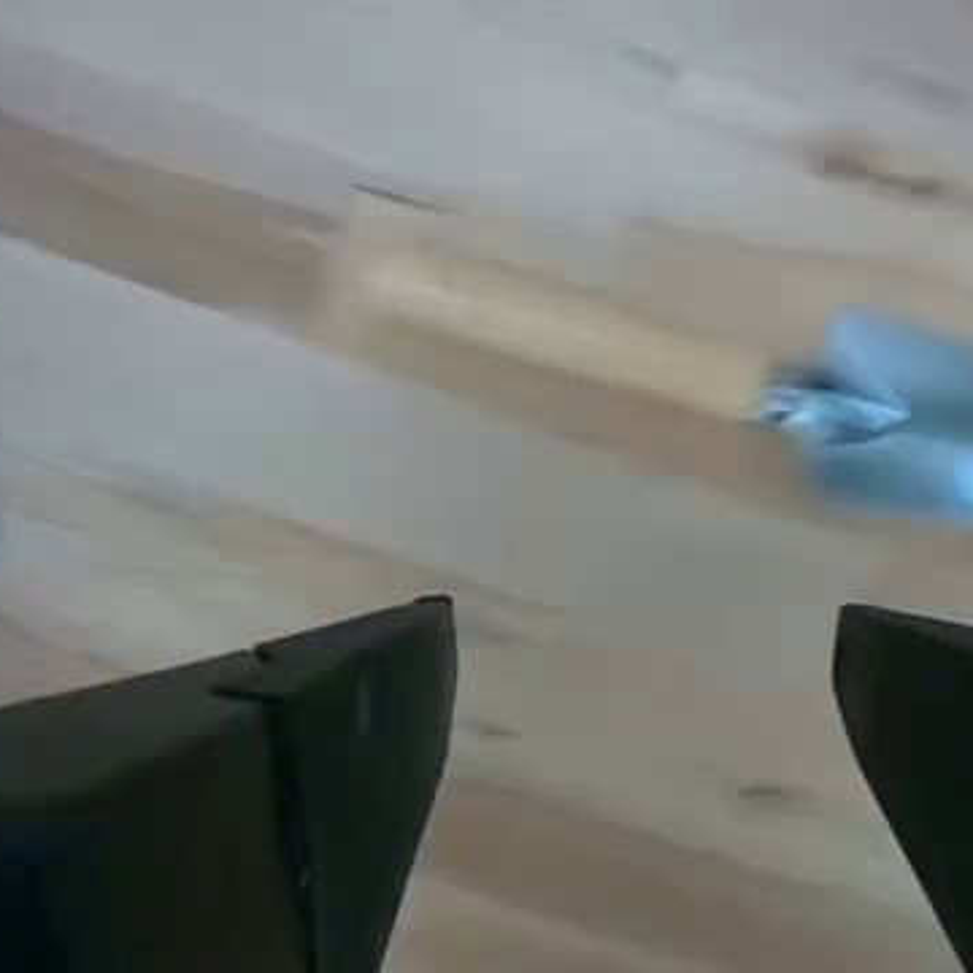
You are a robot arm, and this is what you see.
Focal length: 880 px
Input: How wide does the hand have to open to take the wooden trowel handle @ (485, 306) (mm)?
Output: 19
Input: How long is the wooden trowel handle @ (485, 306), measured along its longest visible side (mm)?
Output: 99
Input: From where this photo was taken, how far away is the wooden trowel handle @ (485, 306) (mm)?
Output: 211
